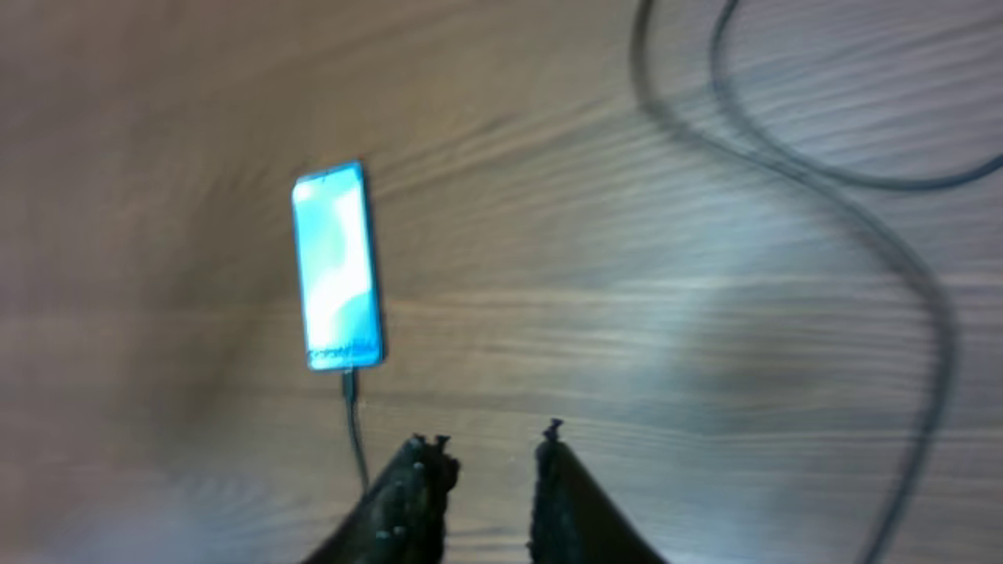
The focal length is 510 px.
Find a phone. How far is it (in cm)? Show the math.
Location: (342, 320)
Endpoints: (327, 171), (347, 369)
Apparent size = sqrt((347 - 327)**2 + (369 - 171)**2) = 199 px
Physical size ~ 16.0 cm
Distance from the camera = focal length * physical size / apparent size = 510 * 16.0 / 199 = 41.0 cm
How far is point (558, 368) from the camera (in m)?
0.338
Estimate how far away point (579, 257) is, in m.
0.333
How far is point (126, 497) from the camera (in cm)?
54.2
